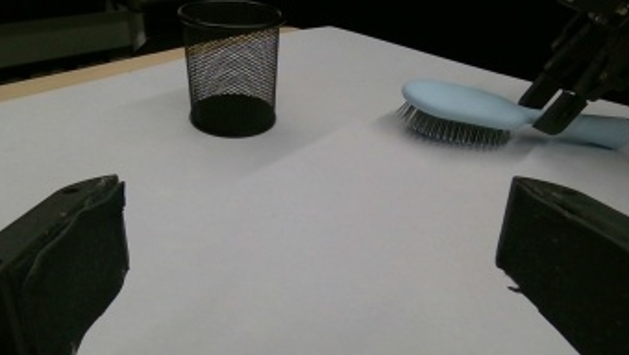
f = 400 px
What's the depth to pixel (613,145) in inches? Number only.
16.4
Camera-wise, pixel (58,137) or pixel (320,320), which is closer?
pixel (320,320)
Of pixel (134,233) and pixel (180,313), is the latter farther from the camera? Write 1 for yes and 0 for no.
0
